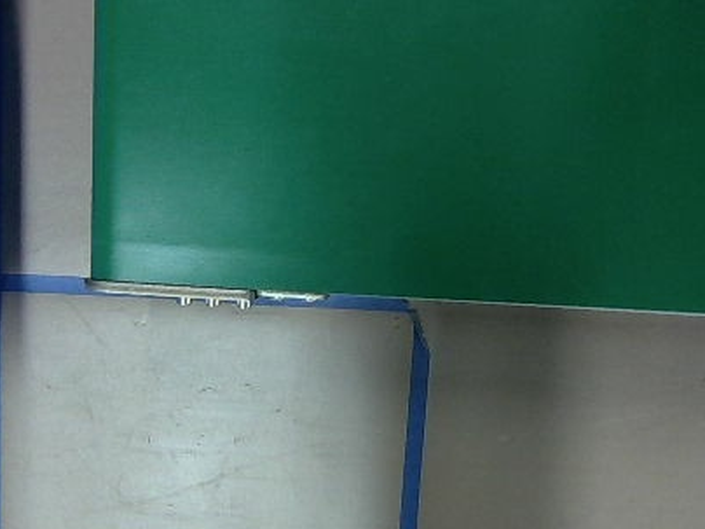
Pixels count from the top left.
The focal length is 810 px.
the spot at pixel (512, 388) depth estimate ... 0.449 m
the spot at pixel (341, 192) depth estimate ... 0.375 m
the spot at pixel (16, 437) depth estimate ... 0.454 m
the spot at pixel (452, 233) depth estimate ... 0.375 m
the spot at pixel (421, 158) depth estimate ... 0.374 m
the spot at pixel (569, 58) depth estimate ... 0.370 m
